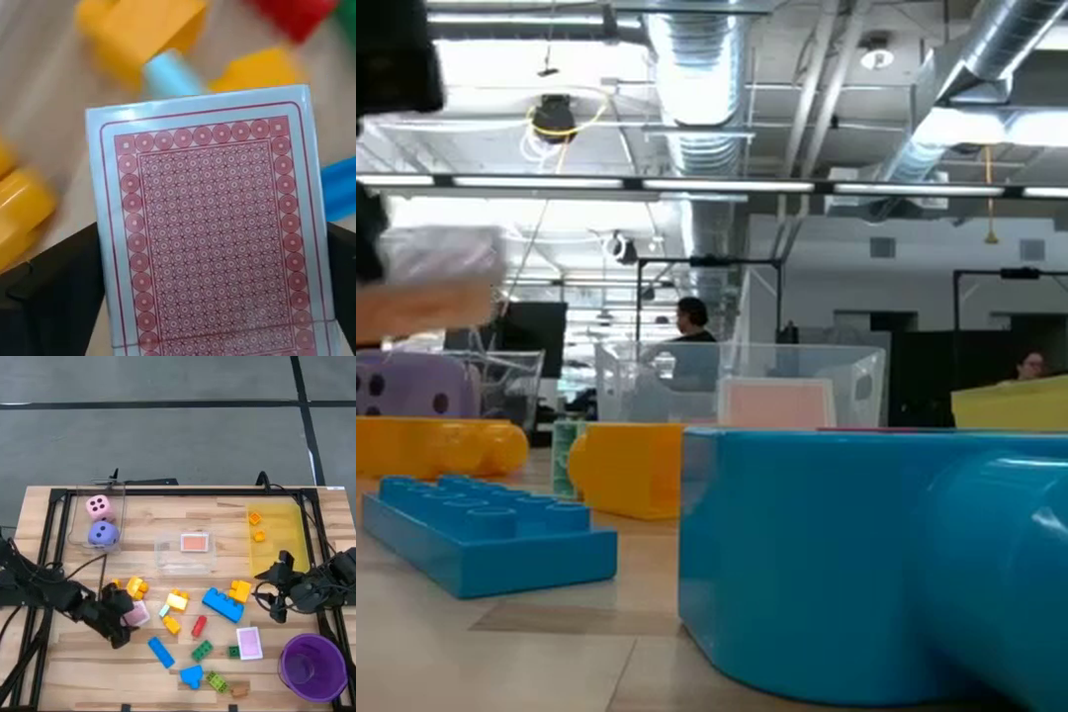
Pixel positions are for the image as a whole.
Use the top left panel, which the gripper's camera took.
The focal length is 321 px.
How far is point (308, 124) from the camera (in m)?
0.09
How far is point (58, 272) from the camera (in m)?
0.07
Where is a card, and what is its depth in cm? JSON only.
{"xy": [213, 223], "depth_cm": 8.9}
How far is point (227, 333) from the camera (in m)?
0.09
